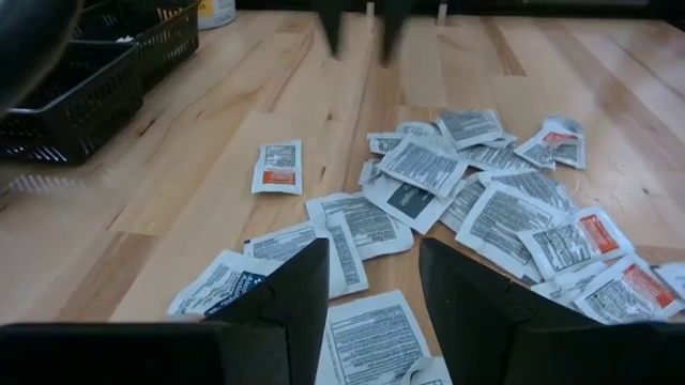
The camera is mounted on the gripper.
> left or right of the jaws: the basket at (84, 102)
left
> left or right of the jaws: the white packet at (276, 178)
left
> Determine the axial distance between the fingertips and the basket at (84, 102). [m]
0.148
